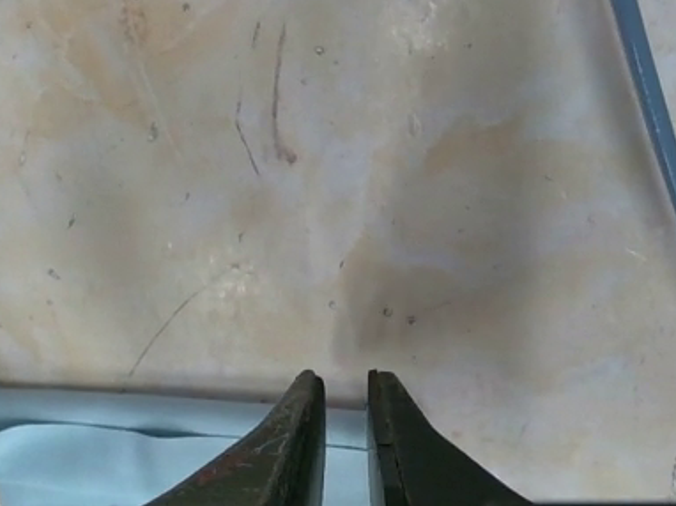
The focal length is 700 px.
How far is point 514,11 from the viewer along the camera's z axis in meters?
0.122

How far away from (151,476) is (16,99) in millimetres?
101

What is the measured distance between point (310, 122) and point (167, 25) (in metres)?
0.035

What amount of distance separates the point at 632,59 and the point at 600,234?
0.033 metres

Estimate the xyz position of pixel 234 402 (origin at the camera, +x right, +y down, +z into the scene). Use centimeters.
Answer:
(-2.6, 3.8, 17.4)

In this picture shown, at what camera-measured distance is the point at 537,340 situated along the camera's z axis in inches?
5.69

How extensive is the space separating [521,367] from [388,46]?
0.236ft

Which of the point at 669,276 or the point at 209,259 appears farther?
the point at 209,259

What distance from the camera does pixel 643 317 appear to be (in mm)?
136

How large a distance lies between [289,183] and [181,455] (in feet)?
0.266

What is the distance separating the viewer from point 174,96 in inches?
5.81

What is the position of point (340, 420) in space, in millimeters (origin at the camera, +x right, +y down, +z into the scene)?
(1, 40, 166)

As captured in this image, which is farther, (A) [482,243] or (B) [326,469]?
(B) [326,469]

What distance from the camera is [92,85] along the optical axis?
152 millimetres

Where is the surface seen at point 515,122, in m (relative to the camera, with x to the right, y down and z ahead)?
(0.033, -0.024, 0.129)

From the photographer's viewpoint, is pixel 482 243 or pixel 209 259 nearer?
pixel 482 243

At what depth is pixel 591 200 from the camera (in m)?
0.130

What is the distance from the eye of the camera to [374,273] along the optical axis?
15.0cm

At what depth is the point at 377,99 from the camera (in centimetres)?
13.5

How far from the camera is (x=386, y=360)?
0.157 m
